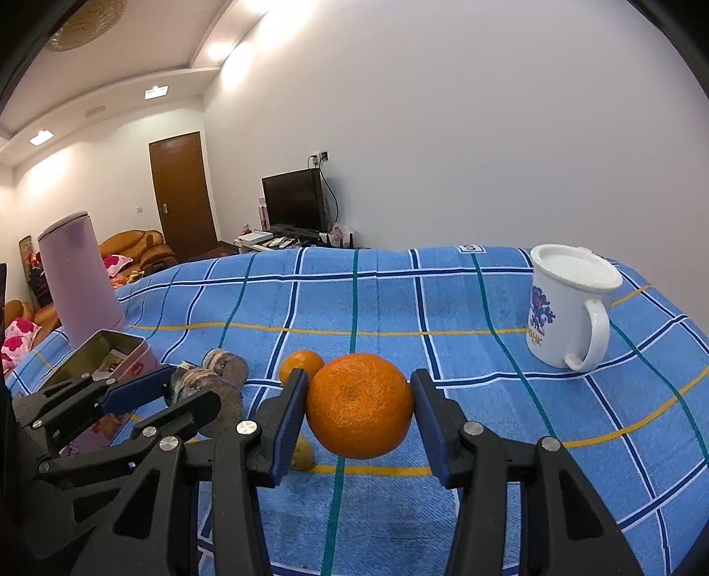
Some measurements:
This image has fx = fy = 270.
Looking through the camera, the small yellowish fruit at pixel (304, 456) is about 15.2 centimetres away.
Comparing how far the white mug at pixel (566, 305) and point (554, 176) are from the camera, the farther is point (554, 176).
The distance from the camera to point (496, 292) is 29.1 centimetres.
